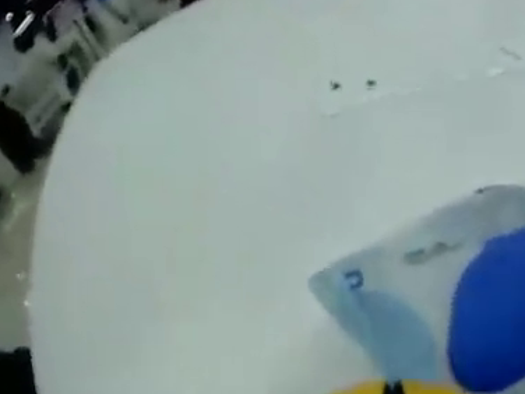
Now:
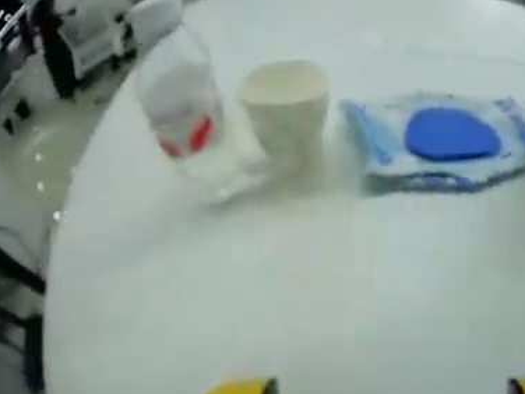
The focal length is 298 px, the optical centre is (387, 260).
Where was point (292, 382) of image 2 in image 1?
out of view
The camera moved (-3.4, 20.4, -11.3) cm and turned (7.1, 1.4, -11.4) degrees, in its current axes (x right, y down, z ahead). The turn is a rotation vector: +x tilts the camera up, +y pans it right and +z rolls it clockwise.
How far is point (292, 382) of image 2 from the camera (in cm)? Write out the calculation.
In image 1: out of view, so can't triangulate
Estimated depth ≈ 17.4 cm
